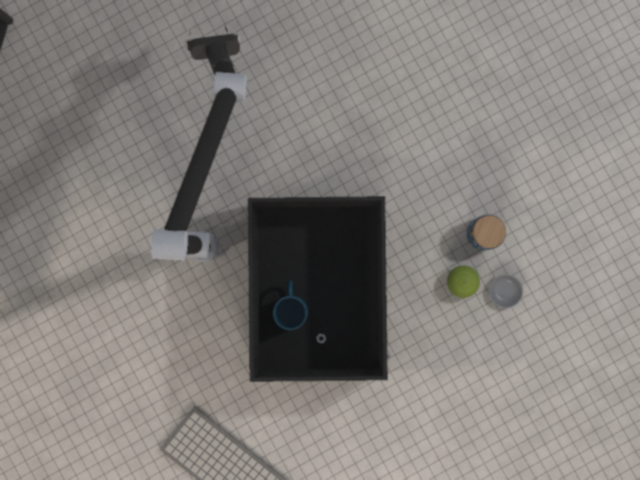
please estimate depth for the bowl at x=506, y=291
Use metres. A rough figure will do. 2.7 m
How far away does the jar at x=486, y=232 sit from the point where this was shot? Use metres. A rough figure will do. 2.6 m
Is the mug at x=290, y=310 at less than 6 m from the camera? Yes
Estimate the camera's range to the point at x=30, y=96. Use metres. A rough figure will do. 2.7 m
